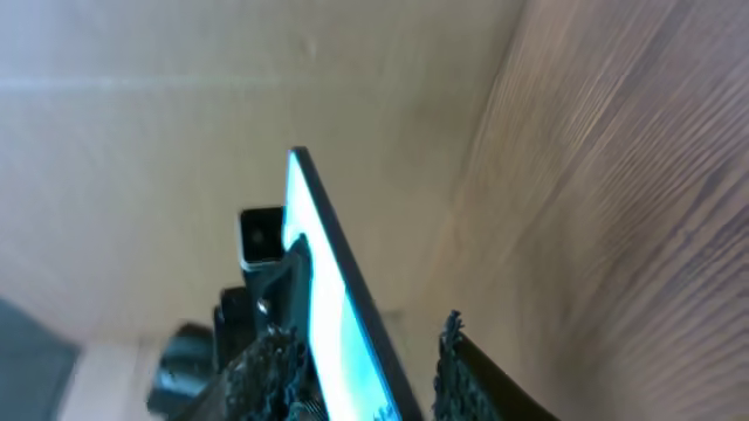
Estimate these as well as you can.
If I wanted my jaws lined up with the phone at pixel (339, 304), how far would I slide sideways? Probably 1.1 cm to the left.
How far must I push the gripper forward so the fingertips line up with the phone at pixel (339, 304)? The phone at pixel (339, 304): 3.4 cm.
